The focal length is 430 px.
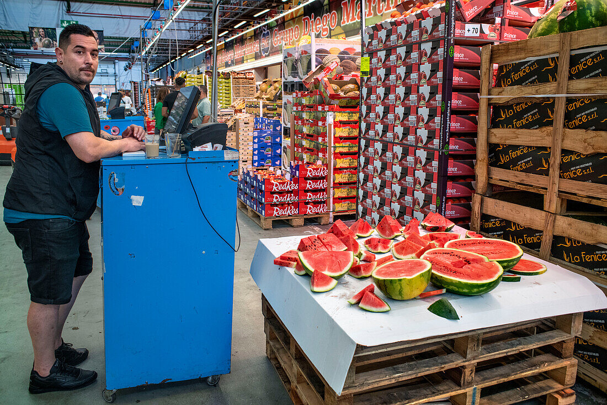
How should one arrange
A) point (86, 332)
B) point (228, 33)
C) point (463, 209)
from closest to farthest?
point (86, 332)
point (463, 209)
point (228, 33)

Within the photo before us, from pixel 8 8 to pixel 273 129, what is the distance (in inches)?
969

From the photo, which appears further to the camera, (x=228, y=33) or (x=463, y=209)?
(x=228, y=33)

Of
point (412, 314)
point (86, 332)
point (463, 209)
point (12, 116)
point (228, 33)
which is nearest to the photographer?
point (412, 314)

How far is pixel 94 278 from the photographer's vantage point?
4.67 metres

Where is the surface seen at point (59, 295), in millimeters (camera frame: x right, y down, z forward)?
(-1426, 541, 2518)

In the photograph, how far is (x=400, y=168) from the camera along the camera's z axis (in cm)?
470

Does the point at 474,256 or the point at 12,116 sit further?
the point at 12,116

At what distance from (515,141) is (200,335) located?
8.19ft

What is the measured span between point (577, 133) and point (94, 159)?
9.25 ft

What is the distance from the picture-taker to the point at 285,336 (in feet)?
8.68

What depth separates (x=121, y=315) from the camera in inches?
99.1

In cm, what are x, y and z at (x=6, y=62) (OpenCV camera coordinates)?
(-1811, -856, 2633)

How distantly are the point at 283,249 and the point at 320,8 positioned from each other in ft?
46.1

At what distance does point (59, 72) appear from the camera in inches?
97.7

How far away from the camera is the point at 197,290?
266cm

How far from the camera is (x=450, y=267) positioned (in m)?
2.19

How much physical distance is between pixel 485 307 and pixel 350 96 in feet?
17.1

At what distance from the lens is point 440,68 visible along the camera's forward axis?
3.99 metres

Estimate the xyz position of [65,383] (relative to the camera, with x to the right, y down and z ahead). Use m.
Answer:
(-1.49, 1.13, 2.70)

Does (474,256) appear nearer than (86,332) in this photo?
Yes

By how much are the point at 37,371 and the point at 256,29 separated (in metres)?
20.9

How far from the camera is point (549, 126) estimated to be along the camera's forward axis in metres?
2.80
